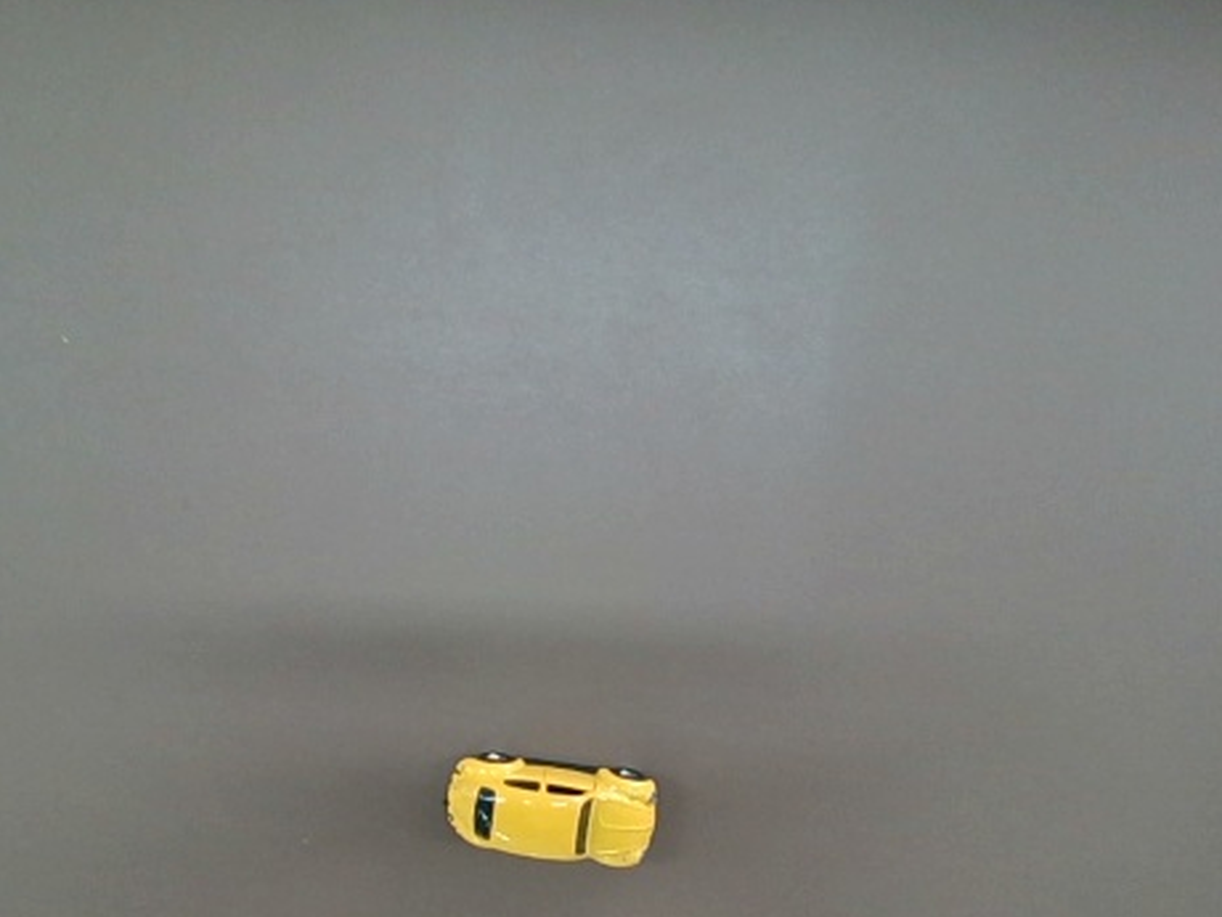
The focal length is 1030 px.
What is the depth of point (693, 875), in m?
0.54
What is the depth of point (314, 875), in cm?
55.0
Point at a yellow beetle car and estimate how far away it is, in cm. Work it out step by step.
Position in the image: (539, 809)
Edge pixels: (450, 798), (656, 820)
Size in the image = sqrt((656 - 450)**2 + (820 - 798)**2) = 207 px
Actual size ~ 10.4 cm
Distance from the camera = focal length * actual size / size in the image = 1030 * 10.4 / 207 = 51.7 cm
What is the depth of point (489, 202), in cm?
49.5
